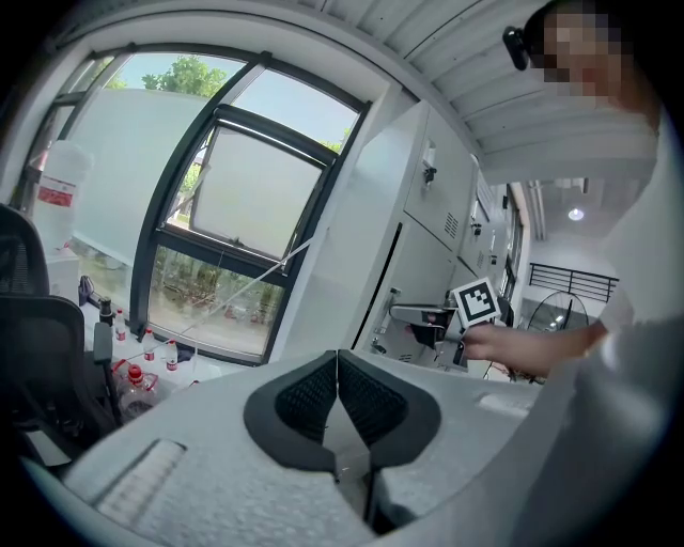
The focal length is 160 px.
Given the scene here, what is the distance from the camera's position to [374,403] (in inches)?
2.71

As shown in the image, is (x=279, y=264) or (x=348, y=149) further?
(x=348, y=149)

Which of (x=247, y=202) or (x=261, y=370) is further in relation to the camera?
(x=247, y=202)

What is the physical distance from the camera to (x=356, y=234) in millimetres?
457

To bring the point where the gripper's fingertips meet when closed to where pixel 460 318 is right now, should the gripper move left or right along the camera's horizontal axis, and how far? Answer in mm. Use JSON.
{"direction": "right", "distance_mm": 190}

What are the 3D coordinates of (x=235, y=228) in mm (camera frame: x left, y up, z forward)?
(666, 277, 900)

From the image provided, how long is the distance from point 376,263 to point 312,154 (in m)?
0.958

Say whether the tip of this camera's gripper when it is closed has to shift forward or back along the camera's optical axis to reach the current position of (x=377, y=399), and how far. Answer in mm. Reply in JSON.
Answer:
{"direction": "back", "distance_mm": 43}

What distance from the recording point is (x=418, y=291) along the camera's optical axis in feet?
1.347

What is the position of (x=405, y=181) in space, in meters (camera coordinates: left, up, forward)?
(-0.157, 0.221, 0.347)

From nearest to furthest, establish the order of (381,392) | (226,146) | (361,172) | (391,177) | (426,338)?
(381,392), (426,338), (391,177), (361,172), (226,146)

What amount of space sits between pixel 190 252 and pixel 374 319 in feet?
3.311

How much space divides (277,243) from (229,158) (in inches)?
26.09

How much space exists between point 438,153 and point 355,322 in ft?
1.792

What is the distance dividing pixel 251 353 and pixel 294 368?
1252 mm

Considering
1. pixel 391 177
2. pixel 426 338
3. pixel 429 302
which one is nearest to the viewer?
pixel 426 338

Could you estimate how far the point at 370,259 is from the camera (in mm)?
358

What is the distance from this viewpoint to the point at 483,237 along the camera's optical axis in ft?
1.817

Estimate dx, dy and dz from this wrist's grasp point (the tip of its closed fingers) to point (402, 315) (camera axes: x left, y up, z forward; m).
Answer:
(-0.112, -0.033, 0.188)

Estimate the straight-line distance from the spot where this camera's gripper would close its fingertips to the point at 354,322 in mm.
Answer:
242

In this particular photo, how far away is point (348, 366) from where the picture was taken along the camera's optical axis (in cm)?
9.0

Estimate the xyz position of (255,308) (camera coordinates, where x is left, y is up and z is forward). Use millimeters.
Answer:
(571, -246, 1001)

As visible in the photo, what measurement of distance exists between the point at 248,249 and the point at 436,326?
1.061 metres

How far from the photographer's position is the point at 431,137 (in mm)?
365

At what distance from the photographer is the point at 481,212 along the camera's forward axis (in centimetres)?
52.0

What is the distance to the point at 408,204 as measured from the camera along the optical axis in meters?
0.359

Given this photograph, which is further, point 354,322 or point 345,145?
point 345,145
